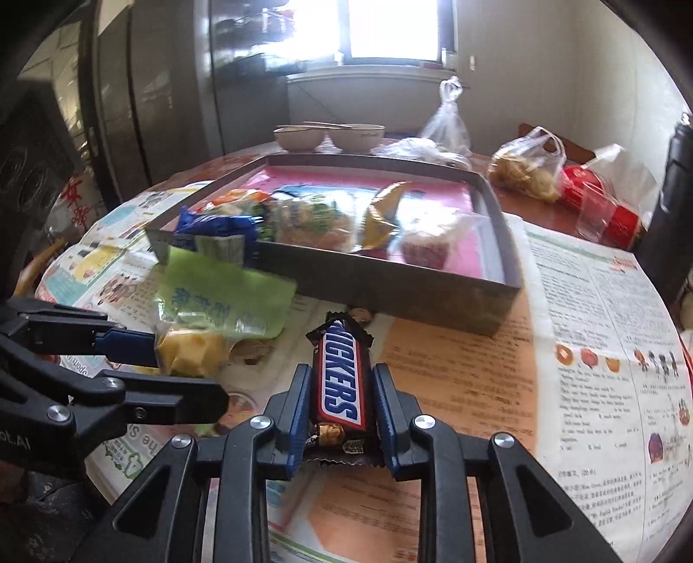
Looking at the surface at x=398, y=384 and the surface at x=140, y=300, the camera sits closer to the surface at x=398, y=384.
The real-world distance between the surface at x=244, y=230 and the surface at x=398, y=384 is approximately 12cm.
Measured from the camera, the surface at x=170, y=292 is 12cm away.
When the surface at x=330, y=450 and the surface at x=244, y=230 are compared by distance to the camera, the closer is the surface at x=330, y=450.
